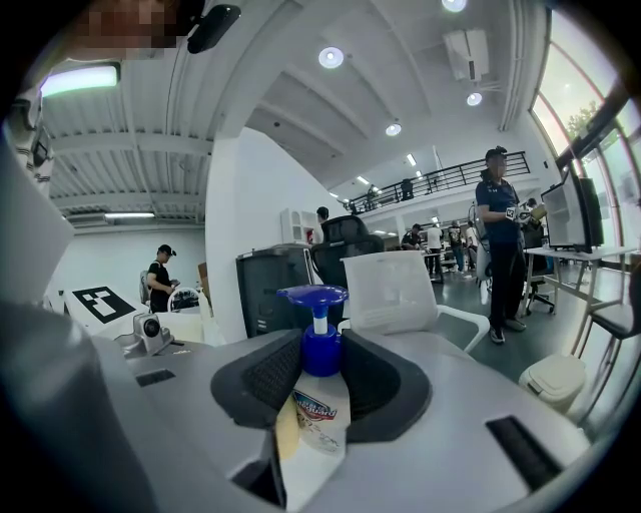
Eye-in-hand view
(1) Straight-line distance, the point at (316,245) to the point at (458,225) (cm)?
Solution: ~479 centimeters
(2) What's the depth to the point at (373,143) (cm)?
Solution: Looks like 508 centimeters.
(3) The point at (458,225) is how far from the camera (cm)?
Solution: Roughly 350 centimeters.
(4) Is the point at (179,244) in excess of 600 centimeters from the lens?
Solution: No.
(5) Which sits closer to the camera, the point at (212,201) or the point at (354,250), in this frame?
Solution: The point at (354,250) is nearer the lens.
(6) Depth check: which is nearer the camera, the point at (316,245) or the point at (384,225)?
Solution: Looks like the point at (316,245).
